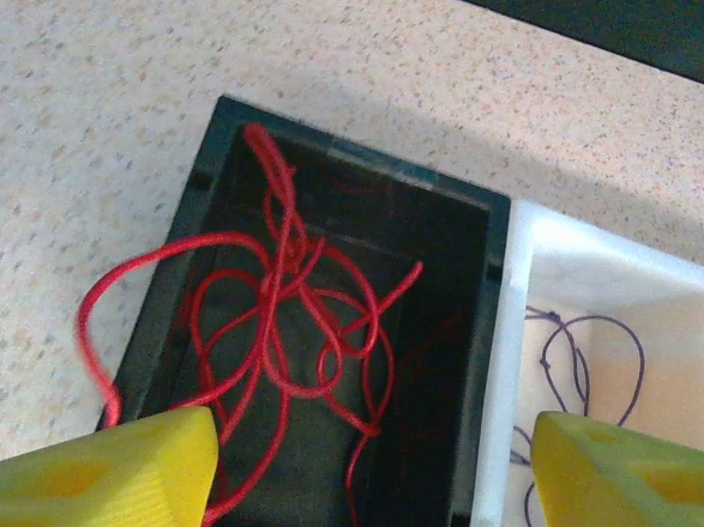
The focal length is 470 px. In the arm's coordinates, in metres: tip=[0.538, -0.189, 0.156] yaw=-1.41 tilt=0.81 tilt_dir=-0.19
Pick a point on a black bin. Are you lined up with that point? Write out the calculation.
Black bin: at (342, 169)
Going straight down, the gripper lands at: (281, 413)
Offset right in the picture ≈ 0.010 m
Offset up in the picture ≈ 0.091 m
Picture right, in the arm's axes = (cos(yaw), sin(yaw)) = (cos(-1.41), sin(-1.41)) = (0.160, -0.987)
Picture up, in the arm's axes = (-sin(yaw), cos(yaw)) = (0.987, 0.160)
Move = offset right · picture right + offset up · picture up = 0.010 · (0.160, -0.987) + 0.091 · (0.987, 0.160) = (0.091, 0.005) m
Target = tip + move = (0.538, -0.189) + (0.091, 0.005) = (0.629, -0.184) m
Distance to move = √(0.091² + 0.005²) = 0.091 m
Lined up (within 0.02 m)? 0.091 ≥ 0.02, so no
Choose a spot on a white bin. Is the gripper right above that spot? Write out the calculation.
White bin: at (630, 277)
Going straight down, the gripper lands at: (281, 413)
Offset right in the picture ≈ 0.150 m
Offset up in the picture ≈ 0.062 m
Picture right, in the arm's axes = (cos(yaw), sin(yaw)) = (cos(-1.41), sin(-1.41)) = (0.160, -0.987)
Picture up, in the arm's axes = (-sin(yaw), cos(yaw)) = (0.987, 0.160)
Move = offset right · picture right + offset up · picture up = 0.150 · (0.160, -0.987) + 0.062 · (0.987, 0.160) = (0.085, -0.138) m
Target = tip + move = (0.538, -0.189) + (0.085, -0.138) = (0.623, -0.327) m
Distance to move = √(0.085² + (-0.138)²) = 0.162 m
Lined up (within 0.02 m)? 0.162 ≥ 0.02, so no
